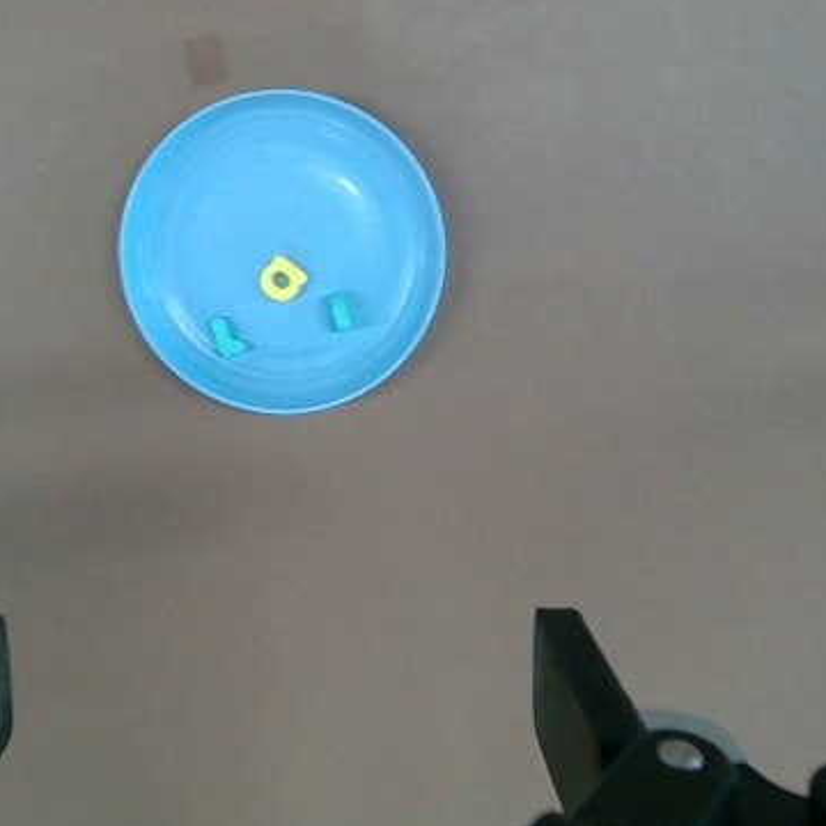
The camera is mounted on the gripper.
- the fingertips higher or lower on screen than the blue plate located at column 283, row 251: Lower.
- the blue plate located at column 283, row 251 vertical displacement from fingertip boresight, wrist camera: 56 mm up.
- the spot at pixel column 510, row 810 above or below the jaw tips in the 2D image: Below.
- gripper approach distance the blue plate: 399 mm.
